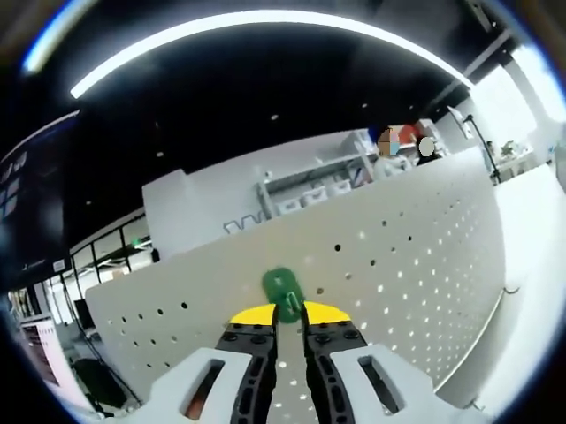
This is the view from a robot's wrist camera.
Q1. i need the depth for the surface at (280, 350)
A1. 122 mm

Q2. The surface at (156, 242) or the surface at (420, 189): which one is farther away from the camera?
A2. the surface at (156, 242)

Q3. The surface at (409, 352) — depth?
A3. 134 mm

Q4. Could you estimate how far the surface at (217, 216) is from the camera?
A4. 2551 mm

